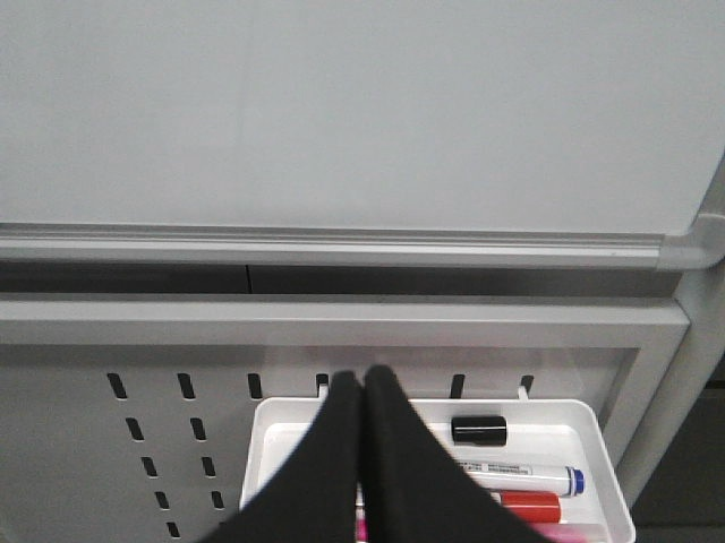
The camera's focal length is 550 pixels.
Quick one: is the white tray @ column 566, row 416 leftward of the tool tip?
nope

I'm trying to aim at the black cap @ column 479, row 429 — tell me the sideways and up/down shift. (in meters) A rough figure will do.
0.07 m to the right / 0.14 m down

right of the claw: the red marker @ column 527, row 505?
yep

What is the depth gap between the gripper fingertips and the black cap @ column 479, row 429, along the approach direction only, in meters? A rough figure will do.
approx. 0.18 m

Robot, how far forward along the approach axis is the red marker @ column 527, row 505 from your fingertips, in meters? A rough figure will do.
approx. 0.14 m

